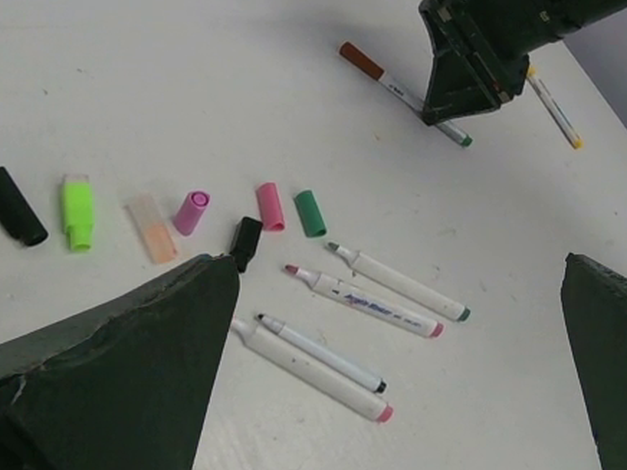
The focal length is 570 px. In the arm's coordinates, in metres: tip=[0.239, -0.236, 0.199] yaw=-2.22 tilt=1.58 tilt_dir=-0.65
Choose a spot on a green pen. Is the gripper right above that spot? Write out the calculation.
Green pen: pixel (75, 187)
Where the gripper would land: (192, 443)
Offset right in the picture ≈ -0.092 m
Offset up in the picture ≈ 0.107 m
Picture right, in the arm's axes = (cos(yaw), sin(yaw)) = (cos(-2.22), sin(-2.22)) = (-0.605, -0.797)
Picture up, in the arm's axes = (-sin(yaw), cos(yaw)) = (0.797, -0.605)
Move = offset right · picture right + offset up · picture up = -0.092 · (-0.605, -0.797) + 0.107 · (0.797, -0.605) = (0.141, 0.009) m
New position = tip + move = (0.239, -0.236) + (0.141, 0.009) = (0.380, -0.227) m
Length of the move = √(0.141² + 0.009²) = 0.141 m
Lined up (within 0.02 m)? 0.141 ≥ 0.02, so no
